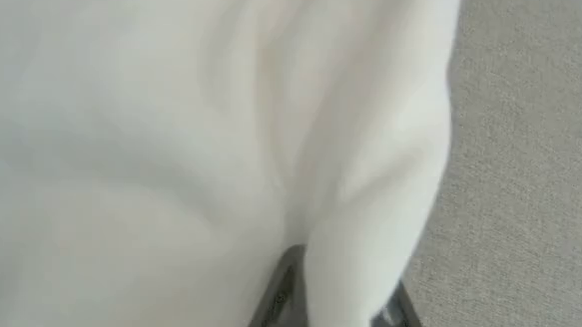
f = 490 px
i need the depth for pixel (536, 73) 10.8 inches.
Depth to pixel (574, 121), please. 11.0 inches.
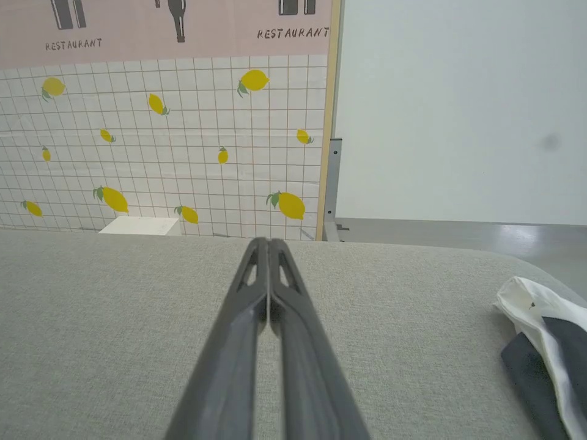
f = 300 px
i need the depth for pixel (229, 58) 30.4 inches.
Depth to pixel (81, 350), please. 9.6 inches.
